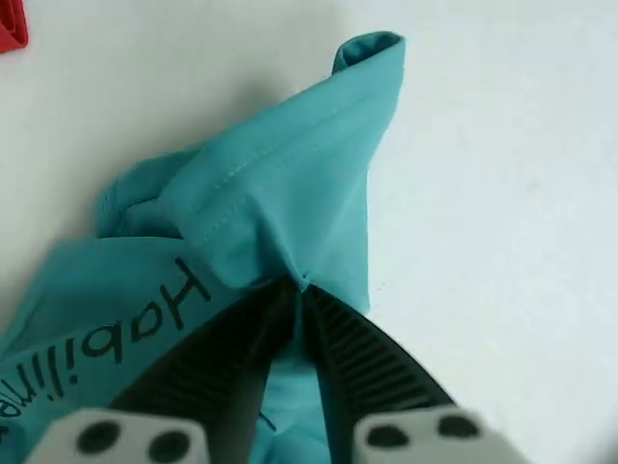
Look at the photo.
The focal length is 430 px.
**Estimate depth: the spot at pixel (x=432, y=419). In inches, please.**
3.0 in.

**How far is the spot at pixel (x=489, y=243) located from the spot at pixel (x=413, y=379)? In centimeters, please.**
13.6 cm.

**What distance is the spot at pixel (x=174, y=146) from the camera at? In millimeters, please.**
199 mm.

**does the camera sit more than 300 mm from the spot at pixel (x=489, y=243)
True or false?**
False.

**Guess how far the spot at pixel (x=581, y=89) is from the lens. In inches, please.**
8.4 in.

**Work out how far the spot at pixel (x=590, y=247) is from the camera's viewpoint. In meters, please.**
0.214 m.

